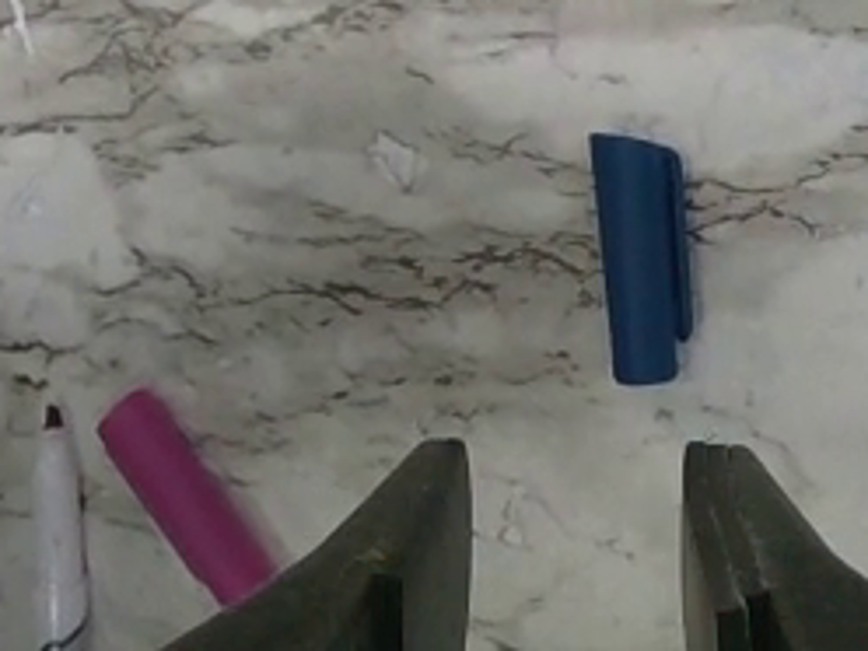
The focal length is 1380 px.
Please work out how wide the blue cap is.
0.014 meters
Compute the real length of the blue cap.
(A) 0.008 meters (B) 0.024 meters (C) 0.014 meters (D) 0.040 meters
D
